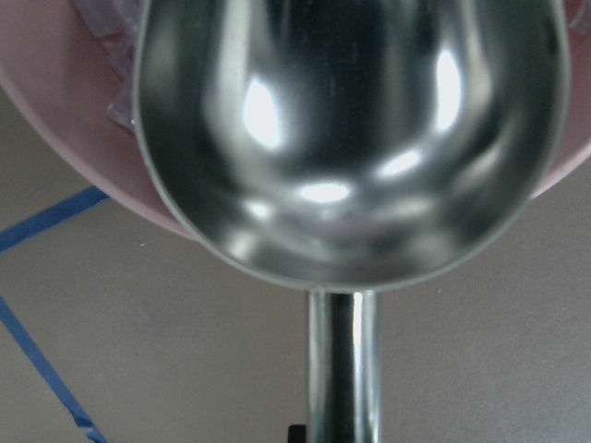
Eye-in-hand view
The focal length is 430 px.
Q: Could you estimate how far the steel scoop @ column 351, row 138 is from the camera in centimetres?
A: Looks like 11.3 centimeters.
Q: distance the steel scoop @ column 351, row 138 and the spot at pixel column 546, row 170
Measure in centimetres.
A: approx 5.2 centimeters
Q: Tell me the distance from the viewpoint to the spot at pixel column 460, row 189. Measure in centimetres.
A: Roughly 11.5 centimeters.
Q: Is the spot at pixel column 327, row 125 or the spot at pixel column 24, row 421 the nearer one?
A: The spot at pixel column 327, row 125, it seems.
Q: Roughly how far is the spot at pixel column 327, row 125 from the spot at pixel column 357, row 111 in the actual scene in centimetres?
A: Around 0.9 centimeters, point to point.
